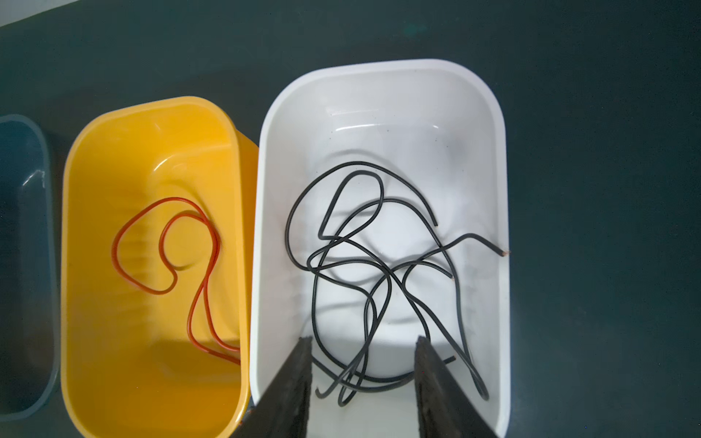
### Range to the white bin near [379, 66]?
177 mm, roughly.

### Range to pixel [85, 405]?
195 mm, roughly.

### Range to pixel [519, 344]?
200 mm, roughly.

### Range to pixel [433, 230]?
216 mm, roughly.

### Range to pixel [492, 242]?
159 mm, roughly.

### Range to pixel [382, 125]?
227 mm, roughly.

